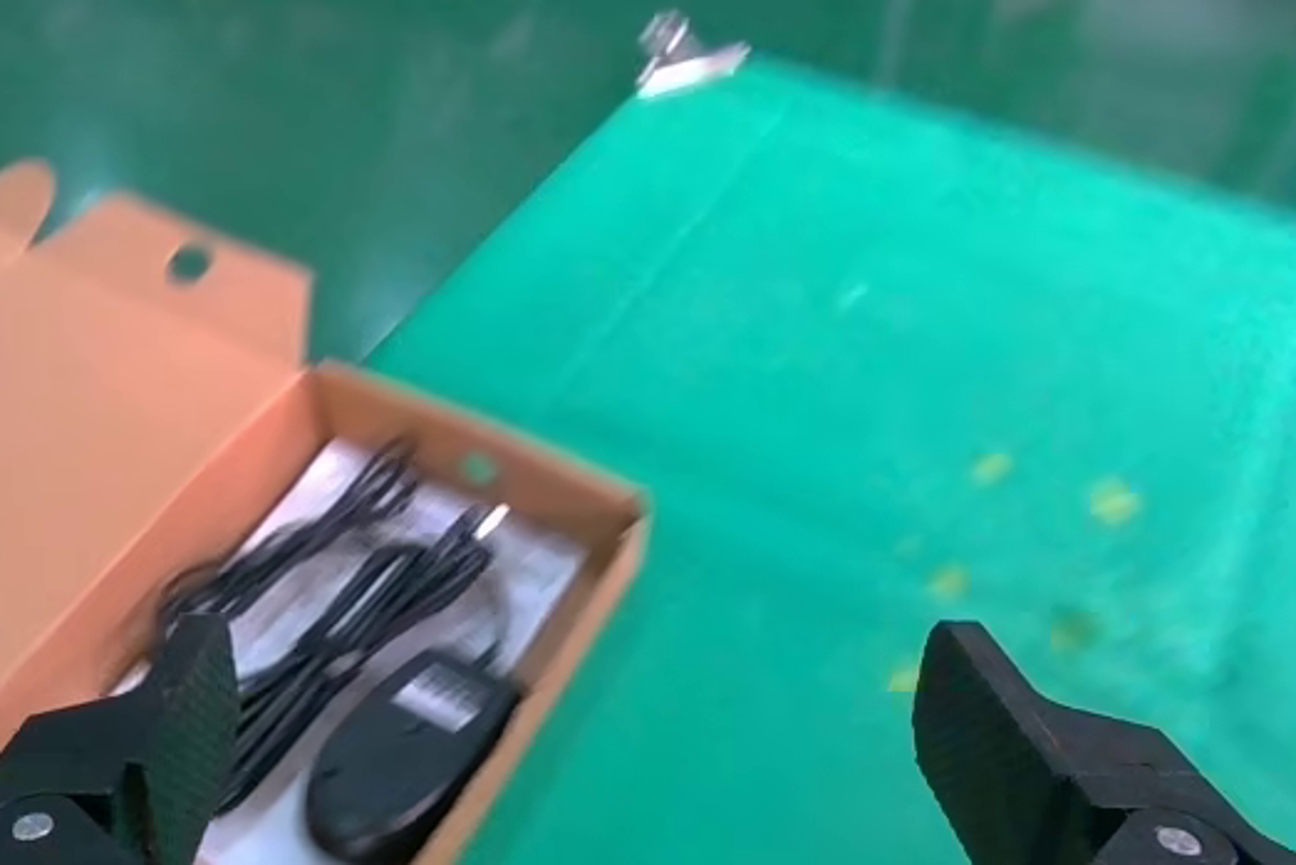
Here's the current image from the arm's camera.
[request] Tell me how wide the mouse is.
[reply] 5.1 cm
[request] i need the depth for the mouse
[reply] 39.5 cm
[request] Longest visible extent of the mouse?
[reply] 8.6 cm
